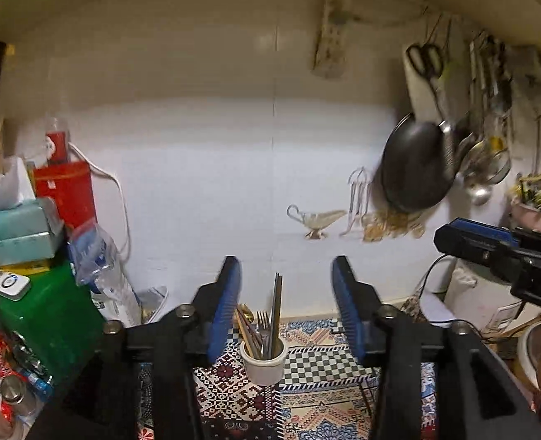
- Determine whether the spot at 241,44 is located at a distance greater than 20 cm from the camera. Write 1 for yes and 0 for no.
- 1
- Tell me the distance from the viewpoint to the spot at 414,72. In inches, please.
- approx. 15.1 in
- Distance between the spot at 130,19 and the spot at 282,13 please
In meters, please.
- approx. 0.339 m
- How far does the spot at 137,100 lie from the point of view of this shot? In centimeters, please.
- approx. 43.3 cm
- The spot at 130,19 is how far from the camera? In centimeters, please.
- approx. 36.4 cm
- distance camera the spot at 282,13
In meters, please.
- approx. 0.390 m
